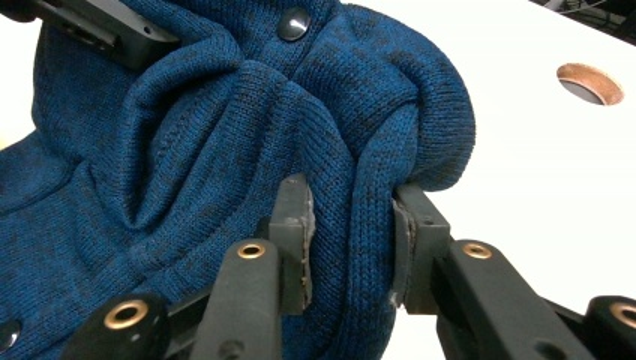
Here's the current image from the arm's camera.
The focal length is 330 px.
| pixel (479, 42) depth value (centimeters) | 28.1 |
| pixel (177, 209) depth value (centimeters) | 12.2 |
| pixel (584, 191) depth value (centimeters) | 20.3 |
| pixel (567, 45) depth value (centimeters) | 29.0 |
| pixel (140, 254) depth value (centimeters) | 12.1 |
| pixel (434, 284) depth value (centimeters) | 7.3 |
